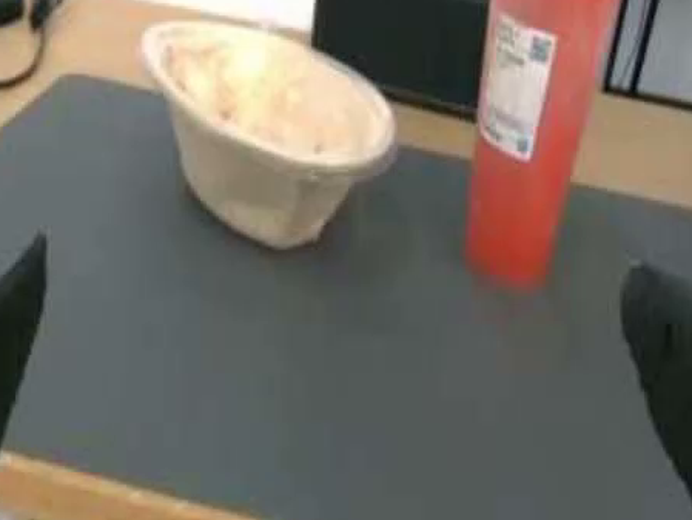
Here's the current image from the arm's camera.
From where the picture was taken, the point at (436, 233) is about 53.6 centimeters away.
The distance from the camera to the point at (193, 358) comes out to 37.5 centimeters.
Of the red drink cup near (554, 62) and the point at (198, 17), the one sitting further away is the point at (198, 17).
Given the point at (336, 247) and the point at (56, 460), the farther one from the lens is the point at (336, 247).
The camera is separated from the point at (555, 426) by 38.6 centimeters.
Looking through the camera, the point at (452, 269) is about 49.8 centimeters away.
